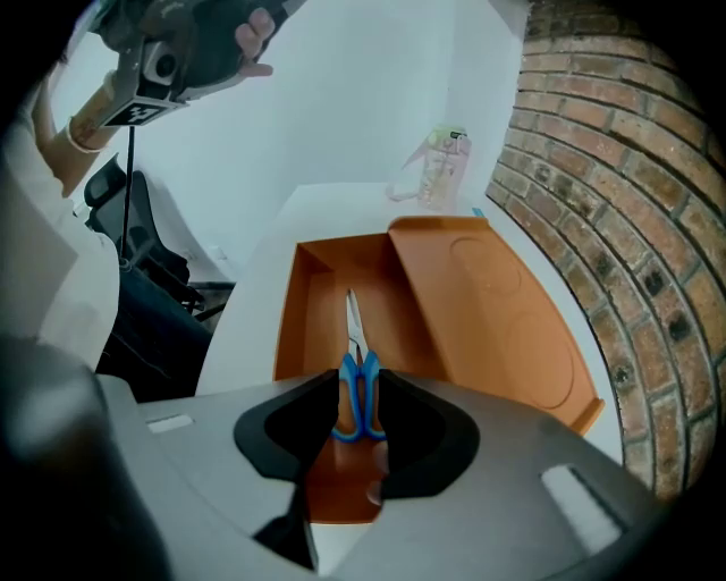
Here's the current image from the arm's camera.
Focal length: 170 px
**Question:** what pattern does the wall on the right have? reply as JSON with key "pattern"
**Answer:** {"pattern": "brick"}

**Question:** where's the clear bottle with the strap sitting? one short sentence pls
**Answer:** It's on the white table, behind the orange box.

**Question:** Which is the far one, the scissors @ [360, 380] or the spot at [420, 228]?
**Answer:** the spot at [420, 228]

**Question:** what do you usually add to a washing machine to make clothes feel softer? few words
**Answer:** fabric softener

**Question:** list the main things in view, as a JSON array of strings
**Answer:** ["scissors", "orange box with open lid", "white table", "clear bottle", "black office chair", "brick wall", "white wall", "person's arm", "handheld device with a square marker", "black gripper fingers"]

